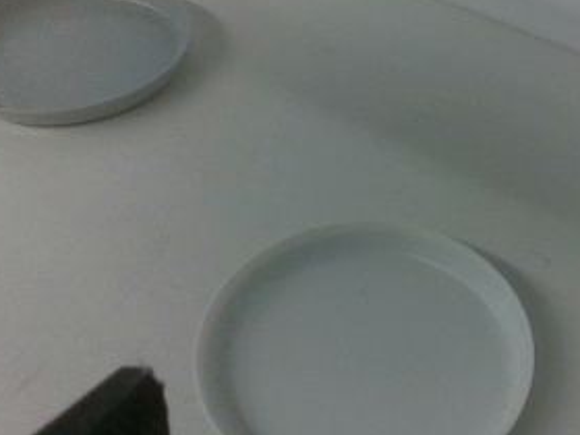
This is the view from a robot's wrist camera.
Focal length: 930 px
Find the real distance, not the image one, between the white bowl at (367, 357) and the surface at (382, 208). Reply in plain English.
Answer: The actual distance between the white bowl at (367, 357) and the surface at (382, 208) is close to 12.6cm.
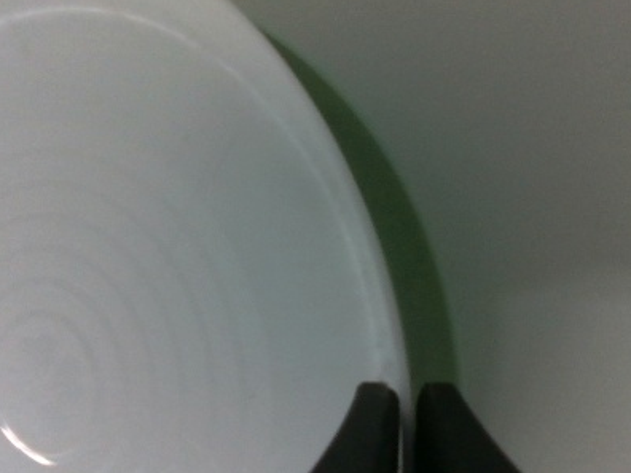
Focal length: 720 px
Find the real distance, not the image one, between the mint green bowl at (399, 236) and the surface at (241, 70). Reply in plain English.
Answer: The actual distance between the mint green bowl at (399, 236) and the surface at (241, 70) is close to 5.0cm.
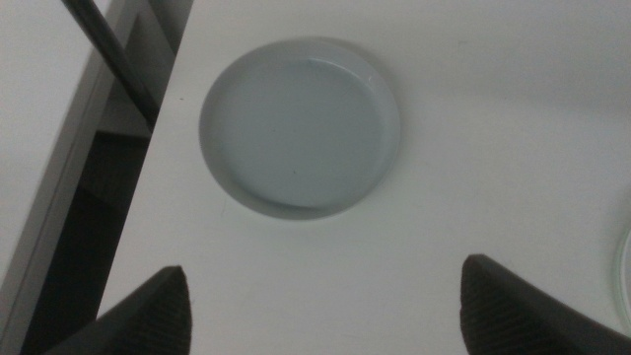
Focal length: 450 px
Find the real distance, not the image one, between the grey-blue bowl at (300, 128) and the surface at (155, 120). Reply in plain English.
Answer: The actual distance between the grey-blue bowl at (300, 128) and the surface at (155, 120) is close to 14.8cm.
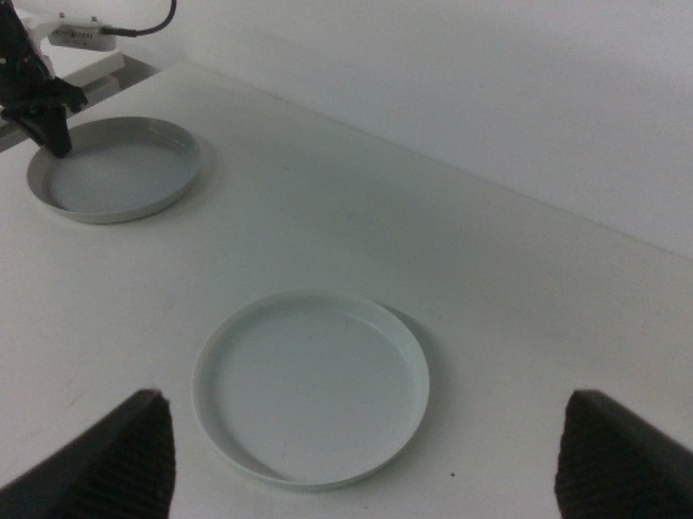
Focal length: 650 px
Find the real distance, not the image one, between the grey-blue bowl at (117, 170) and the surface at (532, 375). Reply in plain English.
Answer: The actual distance between the grey-blue bowl at (117, 170) and the surface at (532, 375) is close to 49.6cm.
